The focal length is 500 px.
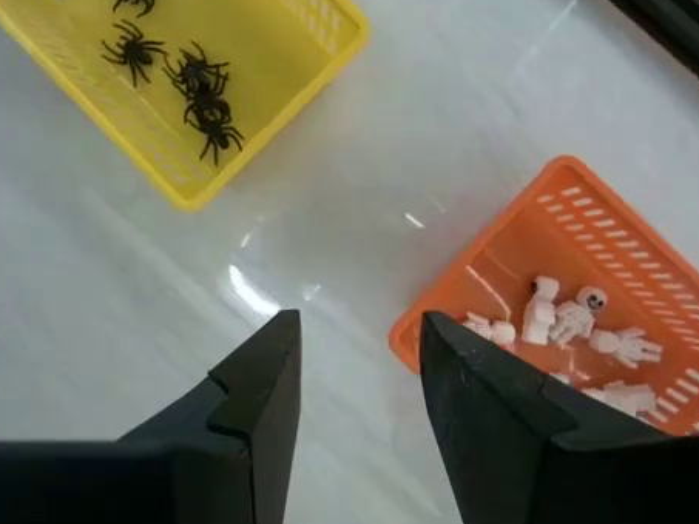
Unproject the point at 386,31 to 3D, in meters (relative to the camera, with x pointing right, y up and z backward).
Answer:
(0.019, 0.121, -0.263)

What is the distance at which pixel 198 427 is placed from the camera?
59 mm

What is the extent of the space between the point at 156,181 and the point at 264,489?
176 mm

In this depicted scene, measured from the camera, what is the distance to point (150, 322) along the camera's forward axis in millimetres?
275

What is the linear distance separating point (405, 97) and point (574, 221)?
0.11m

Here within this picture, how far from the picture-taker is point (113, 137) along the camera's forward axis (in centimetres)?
20.8

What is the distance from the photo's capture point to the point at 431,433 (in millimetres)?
284

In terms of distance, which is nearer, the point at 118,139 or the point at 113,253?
the point at 118,139

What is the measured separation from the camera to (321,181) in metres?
0.27

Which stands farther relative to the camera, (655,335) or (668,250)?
(655,335)

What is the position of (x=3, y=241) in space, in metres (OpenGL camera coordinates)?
(-0.195, 0.012, -0.270)

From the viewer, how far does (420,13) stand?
262 mm

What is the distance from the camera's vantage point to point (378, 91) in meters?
0.27

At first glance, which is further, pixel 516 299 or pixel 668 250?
pixel 516 299

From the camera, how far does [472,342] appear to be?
0.09 metres

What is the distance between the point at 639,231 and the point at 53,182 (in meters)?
0.29

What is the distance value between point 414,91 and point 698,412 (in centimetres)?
21.4

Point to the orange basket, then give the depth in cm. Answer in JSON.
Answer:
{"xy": [698, 310], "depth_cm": 23.5}
